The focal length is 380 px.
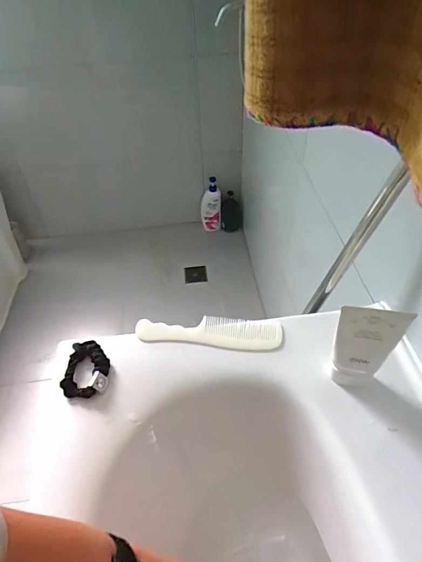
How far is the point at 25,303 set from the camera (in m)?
1.886

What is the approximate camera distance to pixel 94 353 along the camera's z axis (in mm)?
542

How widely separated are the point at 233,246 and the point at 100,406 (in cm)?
149.3

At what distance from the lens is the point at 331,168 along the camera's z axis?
1.651 metres

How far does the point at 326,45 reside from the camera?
21.8 centimetres

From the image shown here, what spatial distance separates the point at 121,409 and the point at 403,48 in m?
0.476

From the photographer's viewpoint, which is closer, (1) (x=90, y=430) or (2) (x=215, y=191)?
(1) (x=90, y=430)

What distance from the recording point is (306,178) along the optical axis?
5.567ft

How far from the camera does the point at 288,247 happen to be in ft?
6.115

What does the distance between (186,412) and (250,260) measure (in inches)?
57.26

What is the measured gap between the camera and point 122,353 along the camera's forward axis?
21.93 inches

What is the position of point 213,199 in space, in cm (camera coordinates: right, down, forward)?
(1.2, -40.2, 190.1)

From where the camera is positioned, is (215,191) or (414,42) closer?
(414,42)

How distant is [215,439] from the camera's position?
0.523 m

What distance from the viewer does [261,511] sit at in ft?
1.718

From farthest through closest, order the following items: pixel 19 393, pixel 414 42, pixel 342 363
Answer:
pixel 19 393, pixel 342 363, pixel 414 42

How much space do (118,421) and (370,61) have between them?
1.536 feet

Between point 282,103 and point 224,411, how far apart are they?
0.407 metres

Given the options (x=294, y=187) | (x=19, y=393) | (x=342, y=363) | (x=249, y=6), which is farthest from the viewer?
(x=294, y=187)

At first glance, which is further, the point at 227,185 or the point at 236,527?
the point at 227,185

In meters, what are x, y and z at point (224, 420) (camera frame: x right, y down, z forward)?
(0.018, 0.191, 0.527)

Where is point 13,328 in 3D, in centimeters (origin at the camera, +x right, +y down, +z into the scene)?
(-93.9, 22.7, 182.5)

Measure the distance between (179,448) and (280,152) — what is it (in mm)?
1379
